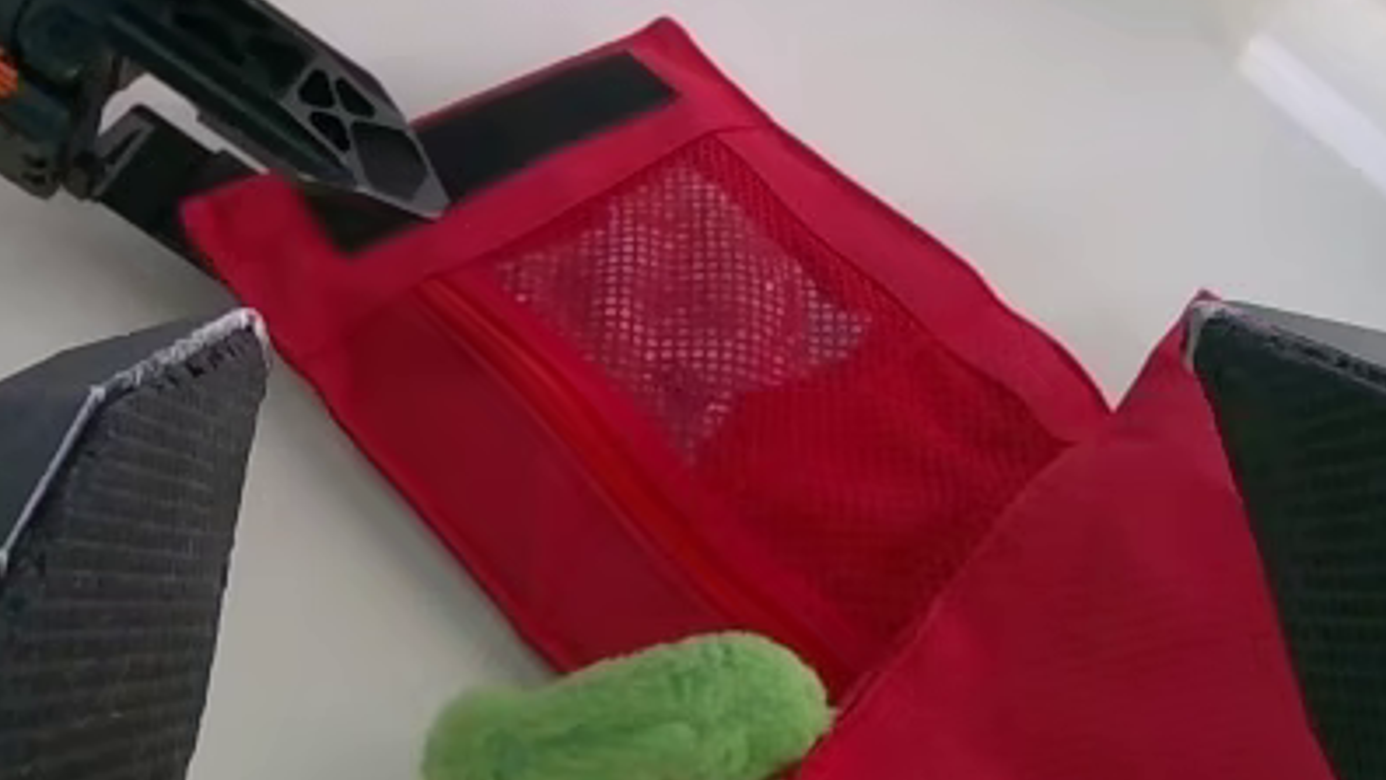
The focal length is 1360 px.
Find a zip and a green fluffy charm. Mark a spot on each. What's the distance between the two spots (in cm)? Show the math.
Zip: at (512, 358), depth ≈ 32.0 cm
Green fluffy charm: at (698, 718), depth ≈ 22.8 cm
Offset across the image ≈ 6.6 cm
Depth offset = 32.0 - 22.8 = 9.2 cm
Straight-line distance = sqrt(offset across the image^2 + depth offset^2) = sqrt(6.6^2 + 9.2^2) = 11.3 cm
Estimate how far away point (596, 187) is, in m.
0.376
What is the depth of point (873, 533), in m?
0.308
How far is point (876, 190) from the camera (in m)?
0.416
